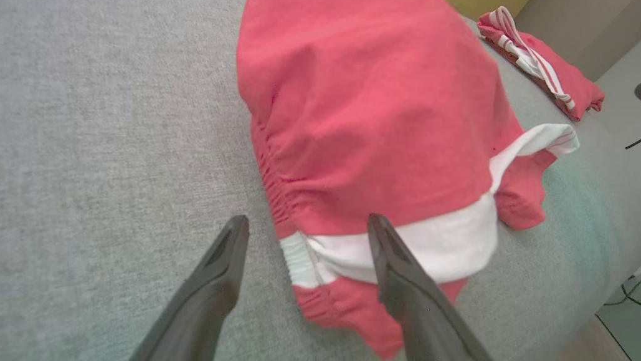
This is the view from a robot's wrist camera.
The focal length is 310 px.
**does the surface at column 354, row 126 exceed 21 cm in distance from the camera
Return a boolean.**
false

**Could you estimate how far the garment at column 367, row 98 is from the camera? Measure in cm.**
10.8 cm

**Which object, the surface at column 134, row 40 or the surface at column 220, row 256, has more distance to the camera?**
the surface at column 134, row 40

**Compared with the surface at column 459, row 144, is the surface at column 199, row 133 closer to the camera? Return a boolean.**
false

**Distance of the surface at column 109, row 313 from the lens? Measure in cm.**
9.0 cm

